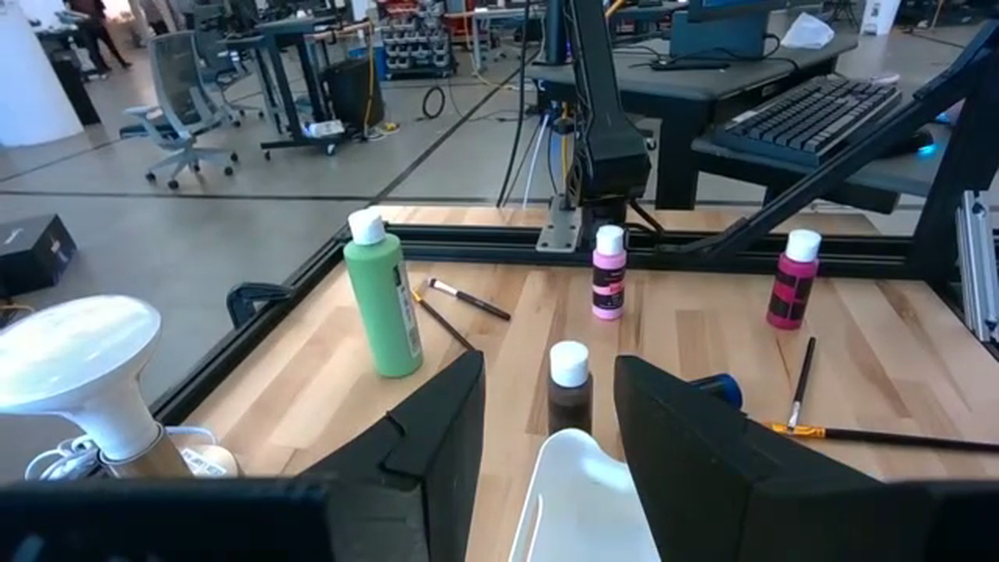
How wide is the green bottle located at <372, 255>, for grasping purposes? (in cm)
4.7 cm

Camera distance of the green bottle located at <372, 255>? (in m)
0.426 m

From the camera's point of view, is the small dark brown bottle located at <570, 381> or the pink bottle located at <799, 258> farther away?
the pink bottle

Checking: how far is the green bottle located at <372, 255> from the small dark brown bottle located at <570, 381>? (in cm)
19.6 cm

